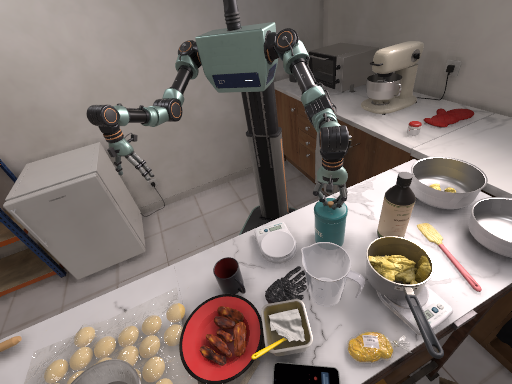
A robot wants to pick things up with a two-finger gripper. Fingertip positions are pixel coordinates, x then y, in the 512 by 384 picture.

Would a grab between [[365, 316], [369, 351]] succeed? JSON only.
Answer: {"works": false, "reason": "finger_hits_object"}

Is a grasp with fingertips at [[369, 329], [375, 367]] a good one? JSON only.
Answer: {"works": true}

